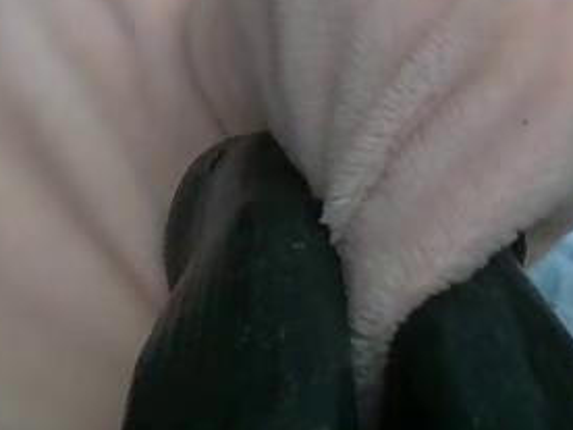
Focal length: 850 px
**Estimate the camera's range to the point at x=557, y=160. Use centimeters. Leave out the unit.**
7

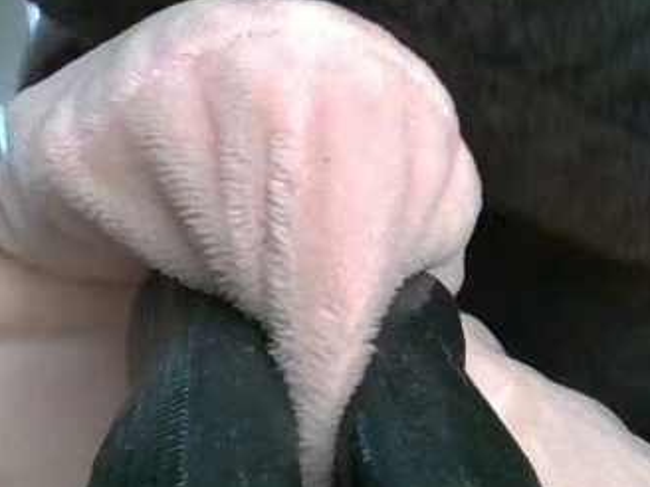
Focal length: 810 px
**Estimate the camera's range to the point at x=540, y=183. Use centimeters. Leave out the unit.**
13

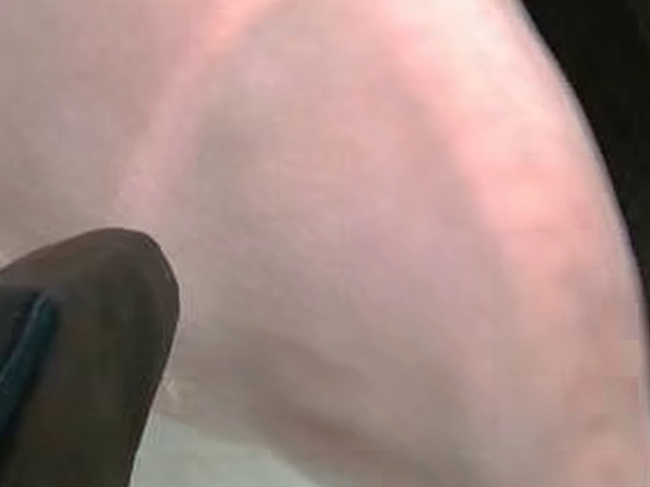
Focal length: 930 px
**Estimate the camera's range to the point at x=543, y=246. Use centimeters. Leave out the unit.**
13

